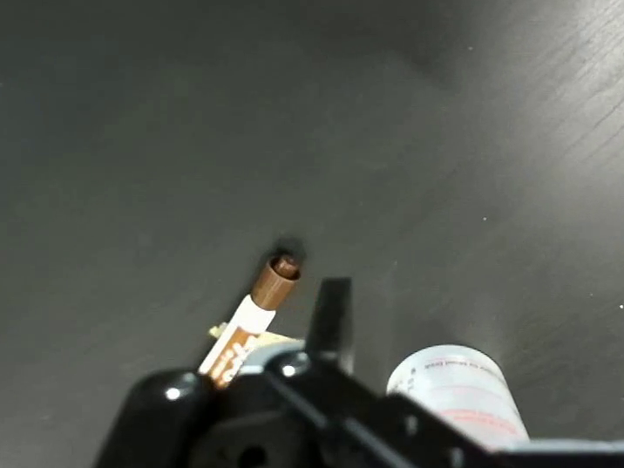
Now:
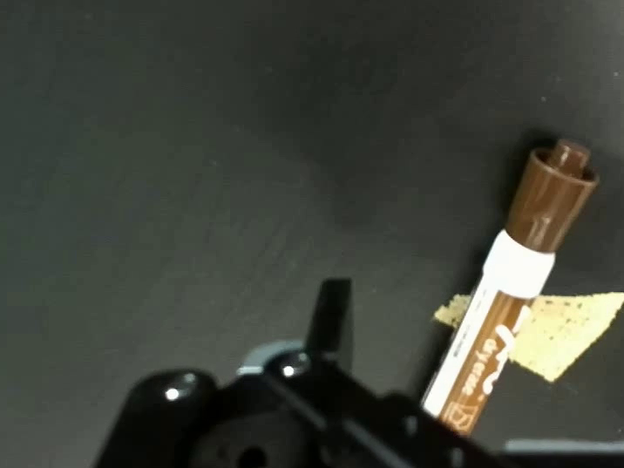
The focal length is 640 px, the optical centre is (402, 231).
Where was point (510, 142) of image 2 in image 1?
[265, 249]
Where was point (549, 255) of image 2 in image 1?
[271, 311]
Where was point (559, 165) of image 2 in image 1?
[278, 269]
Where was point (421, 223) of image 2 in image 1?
[210, 278]
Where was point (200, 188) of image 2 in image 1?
[90, 232]
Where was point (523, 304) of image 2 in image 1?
[250, 335]
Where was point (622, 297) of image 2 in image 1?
hidden
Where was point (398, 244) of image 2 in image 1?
[195, 287]
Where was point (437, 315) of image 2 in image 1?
[211, 330]
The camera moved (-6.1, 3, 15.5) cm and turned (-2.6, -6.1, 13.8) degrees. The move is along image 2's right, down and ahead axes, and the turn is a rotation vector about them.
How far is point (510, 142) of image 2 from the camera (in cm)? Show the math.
In image 1: (265, 249)
Lens distortion: small
Without the rotation = (265, 249) rotated by (2.6, 6.1, -13.8) degrees = (339, 244)
Shift in x = 339 - 510 = -171 px
Pixels from centre = 339 - 402 = -63 px
Depth = (focal length × move right - pixels from centre × move ahead) / shift = (640 × (-6.1) - (-63) × 15.5) / (-171) = (-3904 - (-976.5)) / (-171) = -2927.5 / (-171) = 17.1 cm
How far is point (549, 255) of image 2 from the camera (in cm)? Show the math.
In image 1: (271, 311)
Lens distortion: small
Without the rotation = (271, 311) rotated by (2.6, 6.1, -13.8) degrees = (359, 301)
Shift in x = 359 - 549 = -190 px
Pixels from centre = 359 - 402 = -43 px
Depth = (focal length × move right - pixels from centre × move ahead) / shift = (640 × (-6.1) - (-43) × 15.5) / (-190) = (-3904 - (-666.5)) / (-190) = -3237.5 / (-190) = 17.0 cm
